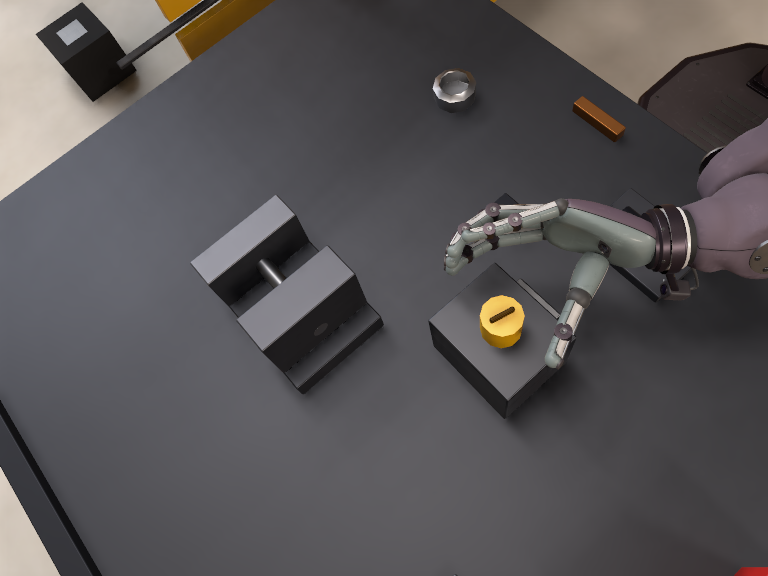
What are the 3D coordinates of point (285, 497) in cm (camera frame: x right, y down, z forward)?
(-11.1, 23.6, 73.4)

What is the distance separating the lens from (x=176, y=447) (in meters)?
0.774

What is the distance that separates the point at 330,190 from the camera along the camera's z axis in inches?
34.85

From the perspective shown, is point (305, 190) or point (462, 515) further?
point (305, 190)

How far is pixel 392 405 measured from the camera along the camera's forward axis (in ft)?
2.488

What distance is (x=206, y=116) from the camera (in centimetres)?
96.5

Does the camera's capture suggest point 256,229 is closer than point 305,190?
Yes

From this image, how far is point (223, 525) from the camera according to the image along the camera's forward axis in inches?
28.79

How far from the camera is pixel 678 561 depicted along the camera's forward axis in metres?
0.657

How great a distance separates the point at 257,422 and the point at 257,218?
0.241 metres

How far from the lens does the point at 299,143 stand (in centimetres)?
92.3

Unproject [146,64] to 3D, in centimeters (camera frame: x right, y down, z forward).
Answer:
(-79.8, -75.1, 218.7)

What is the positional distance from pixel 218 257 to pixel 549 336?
0.380 m

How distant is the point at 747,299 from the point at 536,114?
1.165 feet

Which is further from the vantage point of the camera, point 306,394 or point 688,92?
point 688,92

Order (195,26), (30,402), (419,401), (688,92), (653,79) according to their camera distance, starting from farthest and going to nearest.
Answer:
(653,79) → (688,92) → (195,26) → (30,402) → (419,401)

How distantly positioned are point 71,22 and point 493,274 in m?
1.927

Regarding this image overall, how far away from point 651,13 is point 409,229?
1.580 metres

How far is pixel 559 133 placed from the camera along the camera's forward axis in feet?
2.859

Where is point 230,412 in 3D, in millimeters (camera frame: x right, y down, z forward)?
(-184, 150, 782)

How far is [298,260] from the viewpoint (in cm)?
81.6

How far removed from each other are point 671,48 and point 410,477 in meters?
1.722

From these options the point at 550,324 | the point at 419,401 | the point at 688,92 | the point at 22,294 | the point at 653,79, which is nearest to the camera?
the point at 550,324
